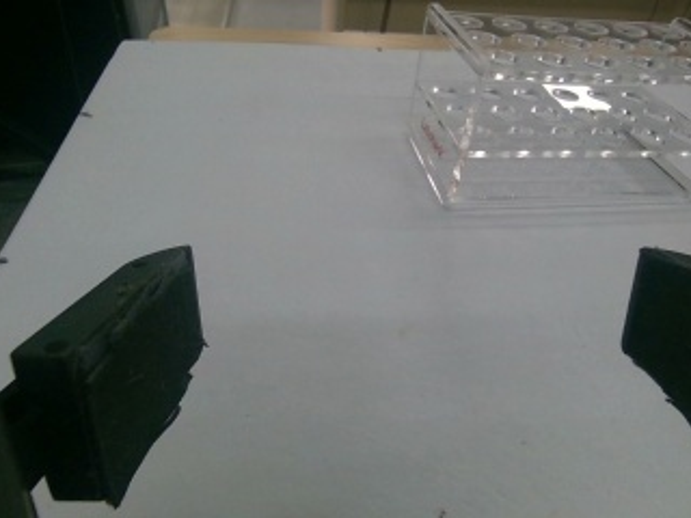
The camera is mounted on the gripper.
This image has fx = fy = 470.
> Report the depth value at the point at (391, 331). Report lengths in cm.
Approx. 17.6cm.
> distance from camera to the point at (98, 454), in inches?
Approx. 2.5in.
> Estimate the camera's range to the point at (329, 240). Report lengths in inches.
Approx. 8.3in.
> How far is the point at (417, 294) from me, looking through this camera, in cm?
Approx. 19.1cm.
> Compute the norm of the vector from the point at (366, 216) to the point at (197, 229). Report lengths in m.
Approx. 0.078m.
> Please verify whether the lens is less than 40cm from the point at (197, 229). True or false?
True.
